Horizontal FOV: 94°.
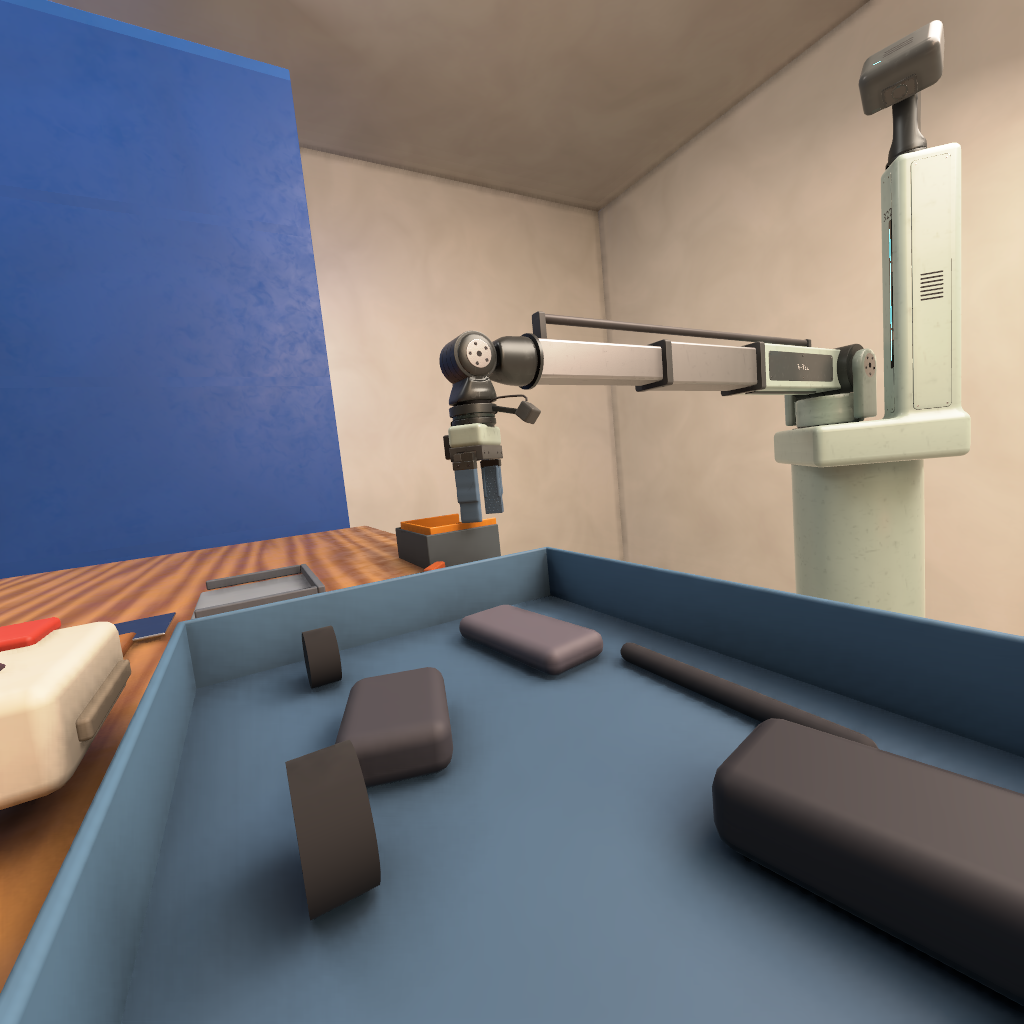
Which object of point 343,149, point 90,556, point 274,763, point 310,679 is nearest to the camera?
point 274,763

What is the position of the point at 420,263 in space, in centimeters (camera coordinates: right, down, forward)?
(-50.7, -137.7, 264.4)

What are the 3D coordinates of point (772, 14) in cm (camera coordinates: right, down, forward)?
(101.1, -193.2, 185.2)

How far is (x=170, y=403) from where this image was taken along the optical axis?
3.853 ft

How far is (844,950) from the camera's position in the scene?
121mm

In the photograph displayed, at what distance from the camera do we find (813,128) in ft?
6.74

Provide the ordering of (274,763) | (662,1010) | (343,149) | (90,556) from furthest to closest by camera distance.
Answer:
1. (343,149)
2. (90,556)
3. (274,763)
4. (662,1010)

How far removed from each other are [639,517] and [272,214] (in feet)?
8.70

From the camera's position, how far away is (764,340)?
104.1 cm

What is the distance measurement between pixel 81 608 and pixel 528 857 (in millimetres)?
745

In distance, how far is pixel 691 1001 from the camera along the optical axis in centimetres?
11.3

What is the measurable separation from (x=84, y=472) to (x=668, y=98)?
277.7cm

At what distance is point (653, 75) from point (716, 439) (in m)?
1.70

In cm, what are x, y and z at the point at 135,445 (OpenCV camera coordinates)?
(-90.3, -15.9, 114.4)

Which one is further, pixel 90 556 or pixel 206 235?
pixel 206 235

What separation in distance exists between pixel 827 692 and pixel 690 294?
9.550ft

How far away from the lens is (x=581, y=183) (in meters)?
2.88

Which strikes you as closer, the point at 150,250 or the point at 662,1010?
the point at 662,1010

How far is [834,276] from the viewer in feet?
6.77

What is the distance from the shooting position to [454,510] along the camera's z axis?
2806mm

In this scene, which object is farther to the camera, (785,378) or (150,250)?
(150,250)

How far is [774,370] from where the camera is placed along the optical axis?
994 mm

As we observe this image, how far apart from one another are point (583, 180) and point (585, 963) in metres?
3.46
